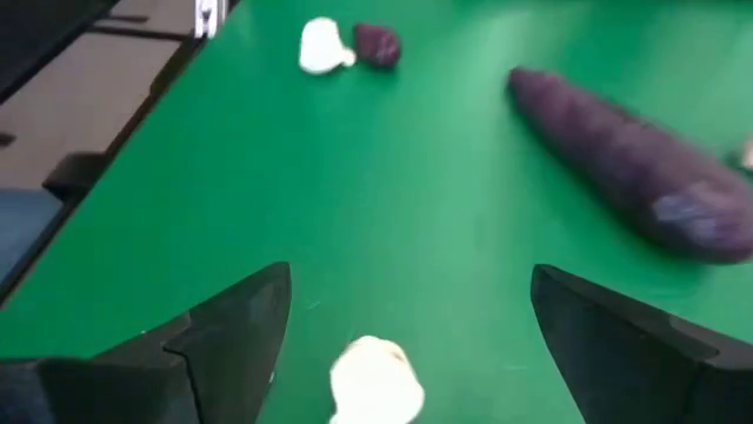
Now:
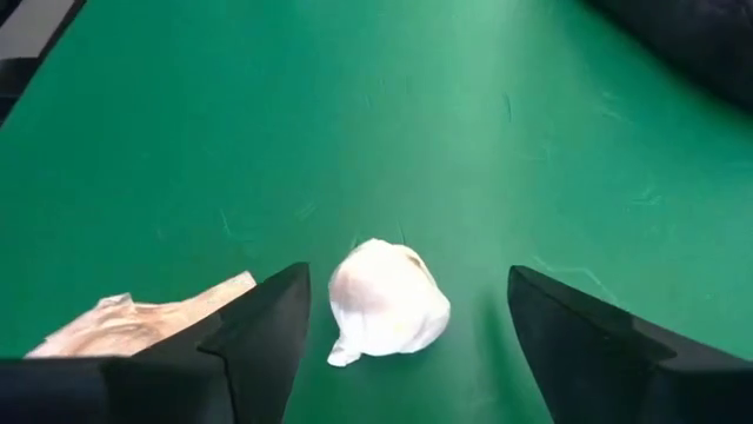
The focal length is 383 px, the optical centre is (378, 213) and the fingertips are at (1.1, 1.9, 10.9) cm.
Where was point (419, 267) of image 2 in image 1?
[403, 363]
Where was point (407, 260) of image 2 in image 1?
[393, 357]
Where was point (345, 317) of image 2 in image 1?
[340, 396]
